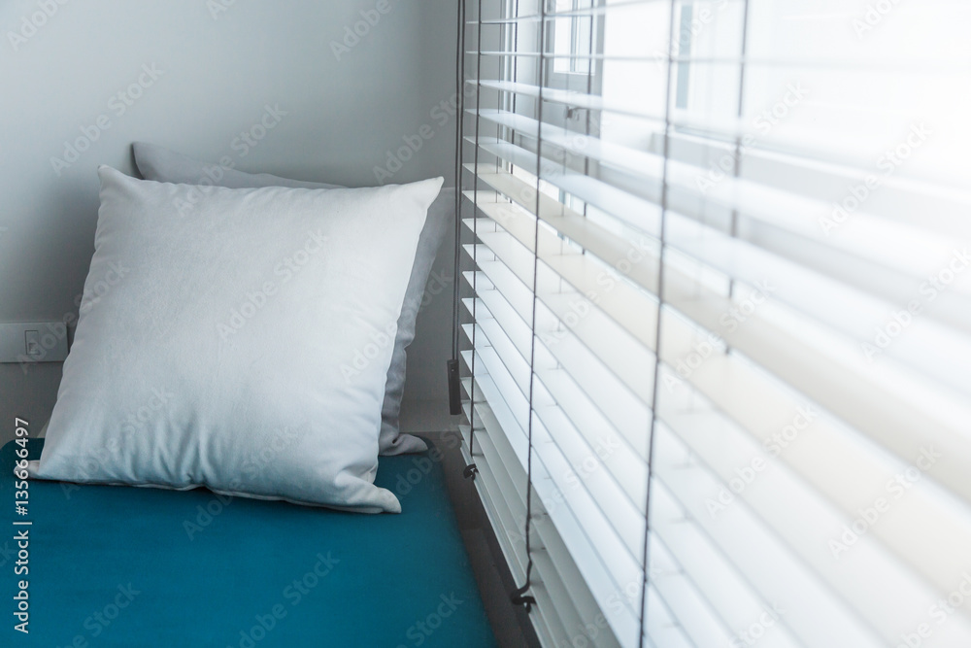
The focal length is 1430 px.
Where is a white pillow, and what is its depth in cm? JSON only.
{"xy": [236, 342], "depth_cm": 169.0}
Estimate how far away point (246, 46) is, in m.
2.03
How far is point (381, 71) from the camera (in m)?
2.06
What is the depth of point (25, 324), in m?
2.08
